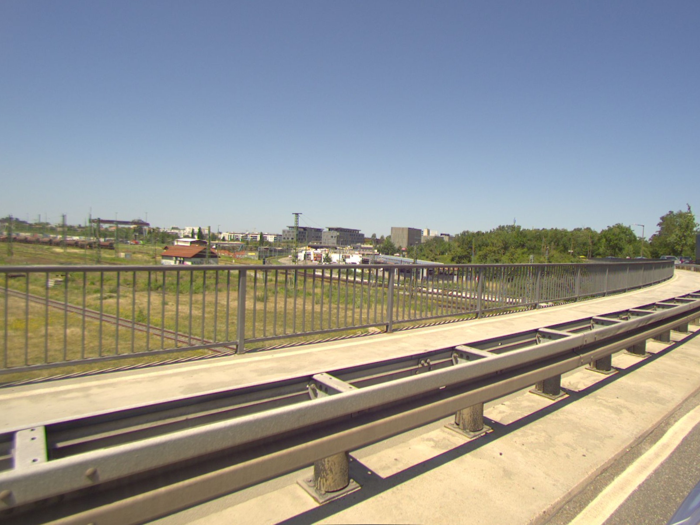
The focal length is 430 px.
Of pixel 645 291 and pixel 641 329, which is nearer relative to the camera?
pixel 641 329

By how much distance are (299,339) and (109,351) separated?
618 inches

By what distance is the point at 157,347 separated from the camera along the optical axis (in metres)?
37.5

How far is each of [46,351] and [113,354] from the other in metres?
5.53

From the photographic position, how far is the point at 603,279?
40.2ft

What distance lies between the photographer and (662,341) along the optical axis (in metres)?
6.58

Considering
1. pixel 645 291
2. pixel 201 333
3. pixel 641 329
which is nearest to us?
pixel 641 329

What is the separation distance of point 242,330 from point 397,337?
16.0m

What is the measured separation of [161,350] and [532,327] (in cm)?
3549

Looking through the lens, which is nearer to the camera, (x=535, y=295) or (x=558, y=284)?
(x=535, y=295)

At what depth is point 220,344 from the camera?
40573mm

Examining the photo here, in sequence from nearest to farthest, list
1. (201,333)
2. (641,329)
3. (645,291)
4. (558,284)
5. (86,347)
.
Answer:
(641,329) < (558,284) < (645,291) < (86,347) < (201,333)

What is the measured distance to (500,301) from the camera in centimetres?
842

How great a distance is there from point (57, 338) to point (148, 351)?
32.6 ft

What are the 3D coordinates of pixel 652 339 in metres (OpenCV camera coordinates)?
(4.73, 1.16, 6.58)

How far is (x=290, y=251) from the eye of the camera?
3050 inches

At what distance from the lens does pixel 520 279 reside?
895 cm

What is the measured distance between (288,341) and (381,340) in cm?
916

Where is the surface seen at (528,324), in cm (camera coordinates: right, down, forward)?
(315, 105, 750)

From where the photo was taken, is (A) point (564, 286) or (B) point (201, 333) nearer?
(A) point (564, 286)

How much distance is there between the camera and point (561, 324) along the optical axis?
302 inches

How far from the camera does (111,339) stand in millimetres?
39923

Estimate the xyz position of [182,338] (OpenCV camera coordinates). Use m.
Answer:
(-16.25, 7.14, 43.23)
